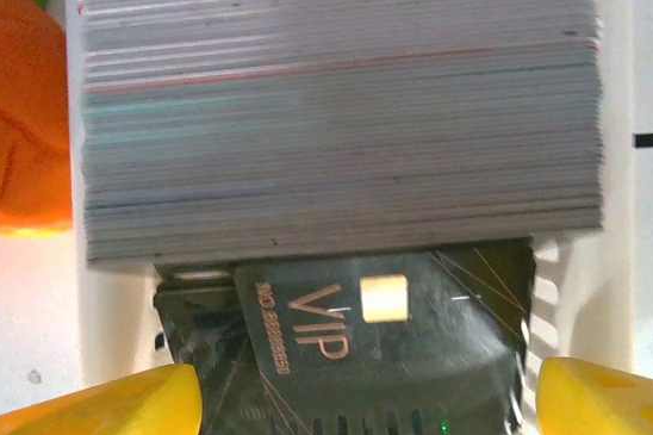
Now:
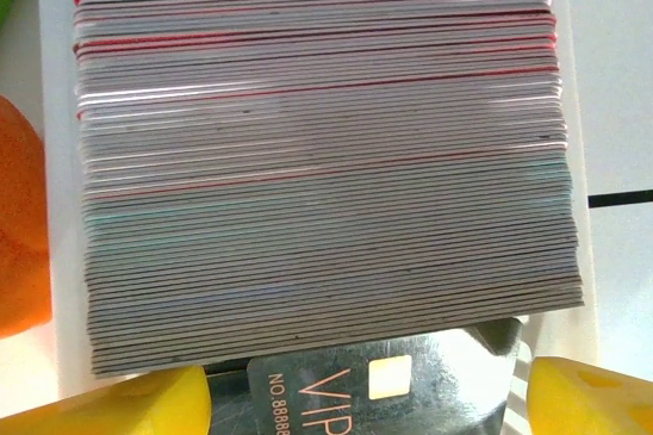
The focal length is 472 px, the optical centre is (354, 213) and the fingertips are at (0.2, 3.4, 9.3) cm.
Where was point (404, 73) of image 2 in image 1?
out of view
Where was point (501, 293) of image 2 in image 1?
[504, 210]
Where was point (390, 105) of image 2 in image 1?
out of view
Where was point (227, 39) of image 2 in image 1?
out of view
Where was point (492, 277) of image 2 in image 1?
[495, 191]
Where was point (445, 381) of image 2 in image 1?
[447, 309]
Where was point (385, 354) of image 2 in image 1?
[376, 271]
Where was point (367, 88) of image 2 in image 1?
out of view
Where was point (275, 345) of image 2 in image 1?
[258, 250]
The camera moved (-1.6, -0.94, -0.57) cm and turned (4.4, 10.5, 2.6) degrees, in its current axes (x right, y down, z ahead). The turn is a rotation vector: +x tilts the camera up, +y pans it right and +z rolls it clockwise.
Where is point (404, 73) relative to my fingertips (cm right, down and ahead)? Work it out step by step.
Match in image 1: out of view, so can't triangulate
Depth by eye ≈ 8.1 cm
Right of the camera = (x - centre x) × depth / focal length = (404 - 354) × 8.1 / 472 = 0.9 cm
Down from the camera = (y - centre y) × depth / focal length = (73 - 213) × 8.1 / 472 = -2.4 cm
From the fingertips = (right, down, depth) - fingertips = (0.9, -2.4, 8.1) - (0.2, 3.4, 9.3) = (0.7, -5.8, -1.2) cm
Is that point where the fingertips would close? no
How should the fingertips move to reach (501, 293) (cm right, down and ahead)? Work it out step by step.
Match in image 1: (504, 210)
Lens distortion: small
Corrected for the turn = (504, 210) rotated by (-4.4, -10.5, -2.6) degrees = (414, 241)
Shift in x = 414 - 501 = -87 px
Pixels from centre = 414 - 354 = 60 px
Depth = (focal length × move right - pixels from centre × move ahead) / shift = (472 × (-1.6) - 60 × (-0.57)) / (-87) = (-755.2 - (-34.2)) / (-87) = -721 / (-87) = 8.3 cm
Right of the camera = (x - centre x) × depth / focal length = (501 - 354) × 8.3 / 472 = 2.6 cm
Down from the camera = (y - centre y) × depth / focal length = (293 - 213) × 8.3 / 472 = 1.4 cm
From the fingertips = (right, down, depth) - fingertips = (2.6, 1.4, 8.3) - (0.2, 3.4, 9.3) = (2.4, -2.0, -1.0) cm
Is that point where the fingertips would close? no
